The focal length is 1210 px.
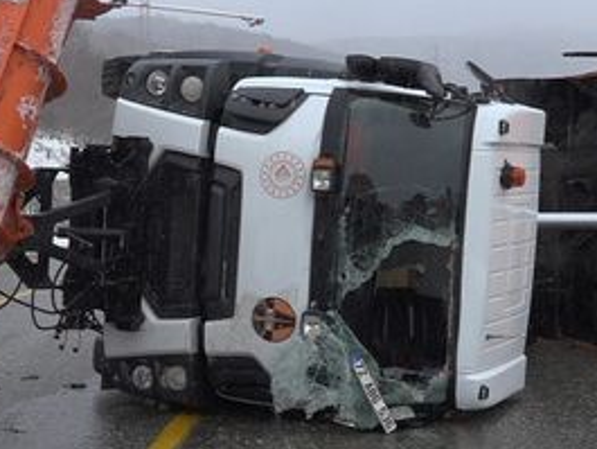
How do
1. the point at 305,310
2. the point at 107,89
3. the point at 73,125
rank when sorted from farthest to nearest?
the point at 73,125
the point at 107,89
the point at 305,310

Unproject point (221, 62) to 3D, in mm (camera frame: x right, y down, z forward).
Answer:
(-430, -915, 6876)

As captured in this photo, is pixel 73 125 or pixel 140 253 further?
pixel 73 125

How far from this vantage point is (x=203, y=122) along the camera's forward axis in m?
6.63

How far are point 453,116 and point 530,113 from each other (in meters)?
0.68

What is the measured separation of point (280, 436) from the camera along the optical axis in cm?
644

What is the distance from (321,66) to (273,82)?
1.02 meters

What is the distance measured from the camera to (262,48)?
761cm

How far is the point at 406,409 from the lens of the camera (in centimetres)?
657

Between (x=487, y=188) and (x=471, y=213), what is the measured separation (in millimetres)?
165

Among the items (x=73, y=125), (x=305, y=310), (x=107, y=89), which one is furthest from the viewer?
(x=73, y=125)

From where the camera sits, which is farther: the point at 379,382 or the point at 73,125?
the point at 73,125

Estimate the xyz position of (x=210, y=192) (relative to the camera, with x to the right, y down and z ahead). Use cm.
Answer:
(-47, -17, 655)

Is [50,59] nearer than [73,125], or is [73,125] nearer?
[50,59]

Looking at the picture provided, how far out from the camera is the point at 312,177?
6320 millimetres

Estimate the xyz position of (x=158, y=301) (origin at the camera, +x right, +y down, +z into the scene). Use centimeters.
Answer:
(-76, 42, 666)

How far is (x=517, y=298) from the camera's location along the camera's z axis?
6859 mm

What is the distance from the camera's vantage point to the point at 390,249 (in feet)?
21.0

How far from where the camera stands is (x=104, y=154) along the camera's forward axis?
22.5 feet

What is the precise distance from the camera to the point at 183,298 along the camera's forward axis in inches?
260

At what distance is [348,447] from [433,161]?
1.58m

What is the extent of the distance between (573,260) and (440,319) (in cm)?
392

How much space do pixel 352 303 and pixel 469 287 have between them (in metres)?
0.63
